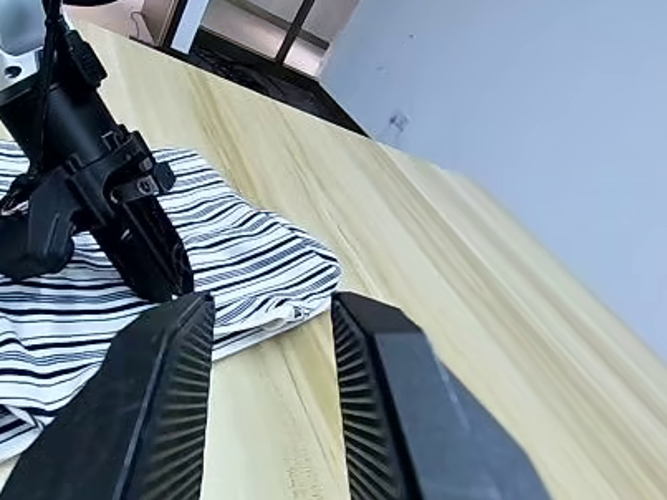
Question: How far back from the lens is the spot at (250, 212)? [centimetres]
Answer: ~44.1 centimetres.

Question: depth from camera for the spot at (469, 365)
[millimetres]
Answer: ~450 millimetres.

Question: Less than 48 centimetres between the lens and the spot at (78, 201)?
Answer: Yes.

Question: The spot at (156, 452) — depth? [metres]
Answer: ~0.058 metres.

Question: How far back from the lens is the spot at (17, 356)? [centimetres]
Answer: ~21.8 centimetres.

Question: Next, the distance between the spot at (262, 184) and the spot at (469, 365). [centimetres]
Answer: ~26.4 centimetres.

